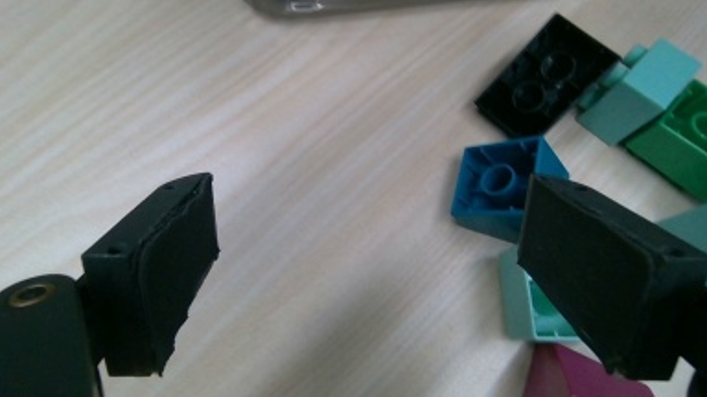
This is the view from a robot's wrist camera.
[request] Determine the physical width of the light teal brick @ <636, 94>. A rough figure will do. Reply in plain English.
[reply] The light teal brick @ <636, 94> is approximately 25 millimeters in width.
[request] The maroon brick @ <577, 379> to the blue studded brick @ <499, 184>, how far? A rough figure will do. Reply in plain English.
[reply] The maroon brick @ <577, 379> and the blue studded brick @ <499, 184> are 69 millimeters apart.
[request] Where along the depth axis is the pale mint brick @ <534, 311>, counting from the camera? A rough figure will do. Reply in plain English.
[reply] The estimated depth of the pale mint brick @ <534, 311> from the camera is 138 millimeters.
